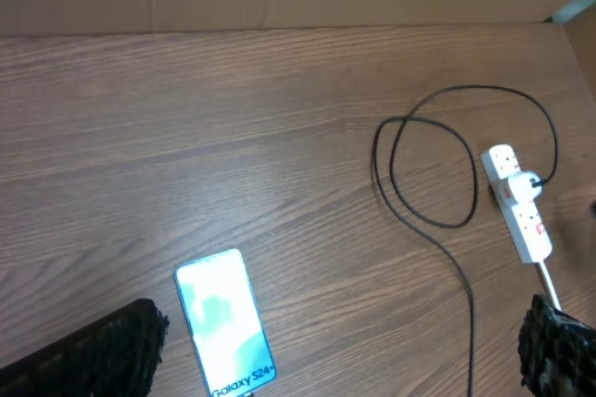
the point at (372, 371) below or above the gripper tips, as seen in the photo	Below.
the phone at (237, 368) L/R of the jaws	Left.
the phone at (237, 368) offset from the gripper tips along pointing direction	22.3cm.
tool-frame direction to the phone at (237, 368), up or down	Down.
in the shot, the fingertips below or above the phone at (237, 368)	Above.
